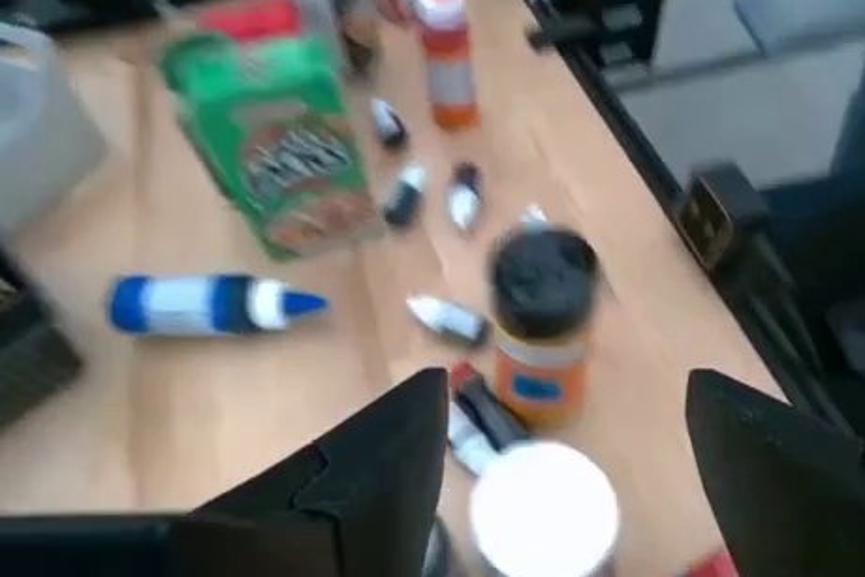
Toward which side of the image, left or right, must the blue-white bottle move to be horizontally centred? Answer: Right
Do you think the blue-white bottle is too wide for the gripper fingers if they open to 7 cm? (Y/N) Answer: N
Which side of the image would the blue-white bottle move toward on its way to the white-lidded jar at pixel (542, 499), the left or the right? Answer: Right
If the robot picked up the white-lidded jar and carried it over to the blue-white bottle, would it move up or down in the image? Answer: Up
